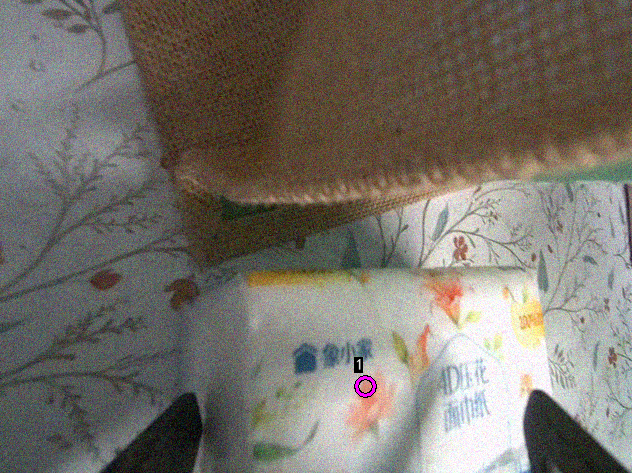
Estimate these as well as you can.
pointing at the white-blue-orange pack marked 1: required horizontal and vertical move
Right: 0.1 centimetres and up: 0.9 centimetres
